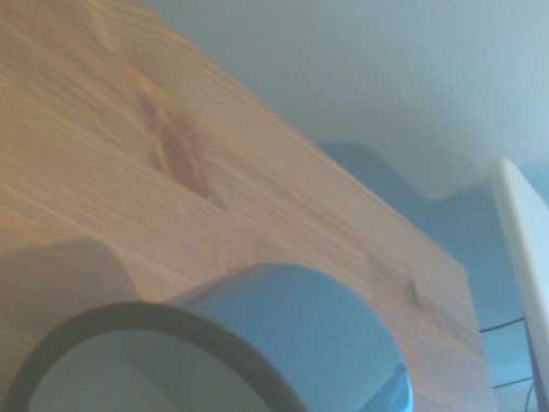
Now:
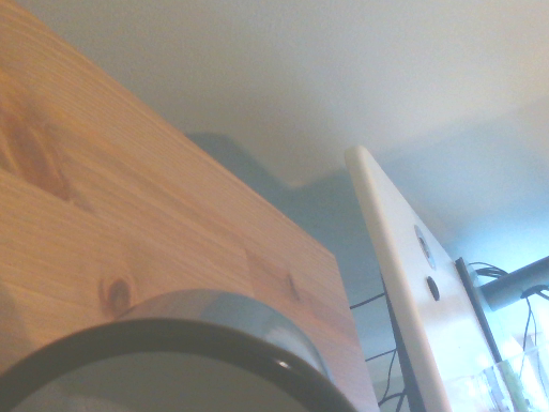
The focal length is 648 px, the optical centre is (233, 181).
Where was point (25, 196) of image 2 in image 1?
[172, 193]
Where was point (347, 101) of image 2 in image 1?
[494, 112]
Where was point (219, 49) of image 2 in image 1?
[362, 60]
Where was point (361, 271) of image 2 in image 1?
[505, 289]
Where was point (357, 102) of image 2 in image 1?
[506, 114]
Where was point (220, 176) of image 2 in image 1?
[347, 183]
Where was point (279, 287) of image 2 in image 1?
[398, 292]
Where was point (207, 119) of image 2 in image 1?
[347, 126]
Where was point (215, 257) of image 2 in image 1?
[335, 258]
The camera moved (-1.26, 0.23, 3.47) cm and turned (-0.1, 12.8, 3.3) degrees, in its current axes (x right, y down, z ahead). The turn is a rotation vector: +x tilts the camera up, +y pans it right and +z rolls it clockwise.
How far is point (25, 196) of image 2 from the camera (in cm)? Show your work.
Match in image 1: (172, 193)
Lens distortion: small
Corrected for the turn = (172, 193) rotated by (0.1, -12.8, -3.3) degrees = (21, 200)
Shift in x = 21 - 25 = -4 px, too small to triangulate
Estimated depth ~ 21.6 cm
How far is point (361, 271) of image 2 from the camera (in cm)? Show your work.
Match in image 1: (505, 289)
Lens distortion: small
Corrected for the turn = (505, 289) rotated by (0.1, -12.8, -3.3) degrees = (352, 270)
Shift in x = 352 - 361 = -9 px, too small to triangulate
Estimated depth ~ 116.2 cm
